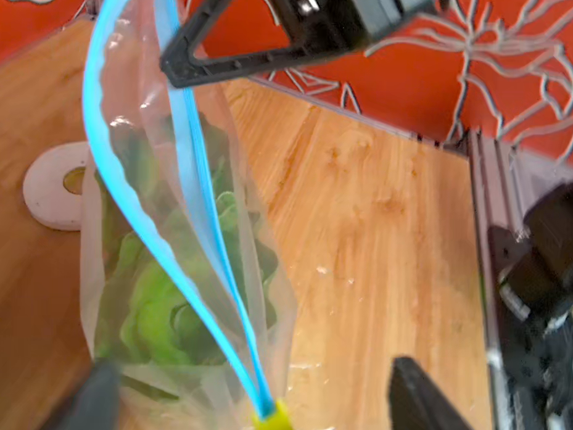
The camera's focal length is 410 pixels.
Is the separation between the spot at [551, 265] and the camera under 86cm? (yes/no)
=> yes
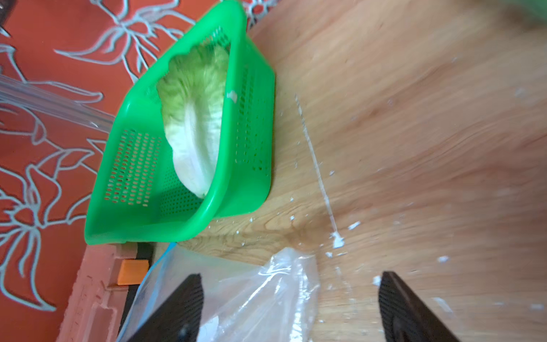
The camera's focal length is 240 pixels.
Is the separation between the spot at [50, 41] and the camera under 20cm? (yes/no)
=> no
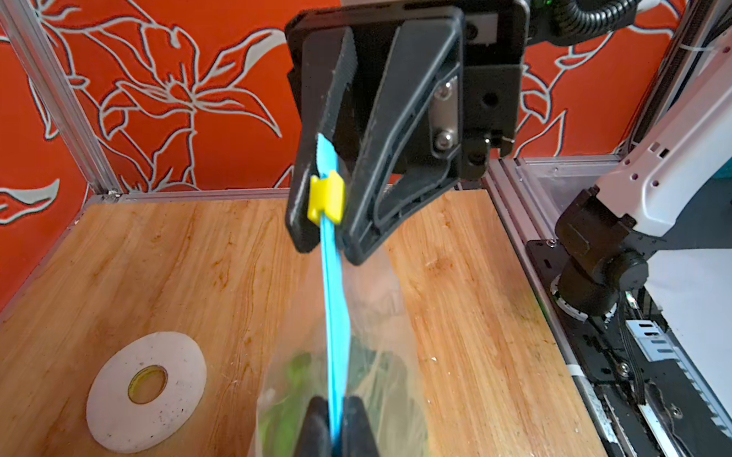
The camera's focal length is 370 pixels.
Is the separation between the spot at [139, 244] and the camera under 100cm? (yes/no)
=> yes
